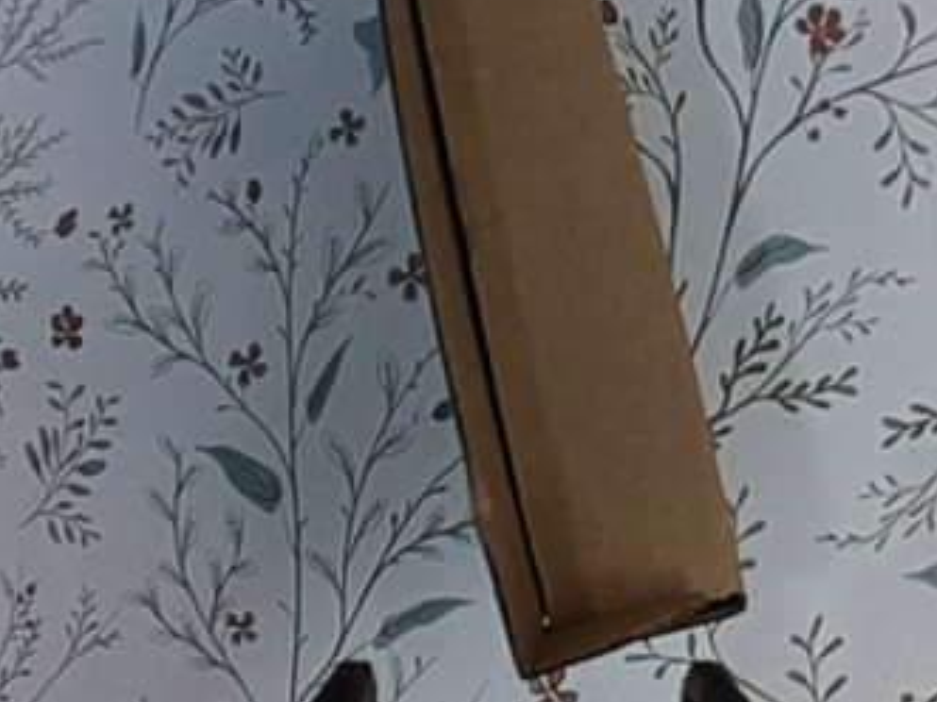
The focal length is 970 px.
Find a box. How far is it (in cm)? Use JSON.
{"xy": [607, 536], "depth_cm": 13.5}
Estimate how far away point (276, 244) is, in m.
0.31
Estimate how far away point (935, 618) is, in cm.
23.9
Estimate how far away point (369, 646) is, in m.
0.28
